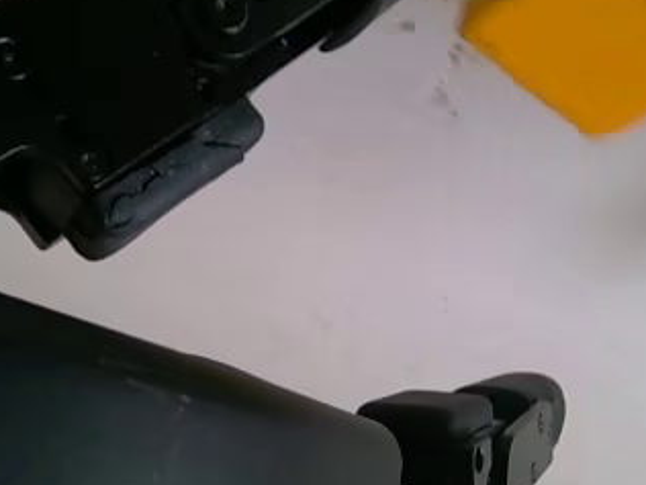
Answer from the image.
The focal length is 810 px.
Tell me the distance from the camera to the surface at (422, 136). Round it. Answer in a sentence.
The camera is 0.28 m from the surface at (422, 136).
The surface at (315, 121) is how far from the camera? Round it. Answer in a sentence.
The surface at (315, 121) sits about 0.29 m away.
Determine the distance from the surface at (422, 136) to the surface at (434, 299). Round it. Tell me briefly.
~0.10 m
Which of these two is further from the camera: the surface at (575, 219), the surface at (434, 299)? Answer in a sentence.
The surface at (434, 299), it's more distant.
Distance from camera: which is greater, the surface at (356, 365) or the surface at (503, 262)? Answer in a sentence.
The surface at (356, 365) is further away.
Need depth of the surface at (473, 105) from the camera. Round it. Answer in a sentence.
The depth is 0.26 m.
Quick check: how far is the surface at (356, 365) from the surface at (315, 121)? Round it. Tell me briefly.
About 0.18 m.
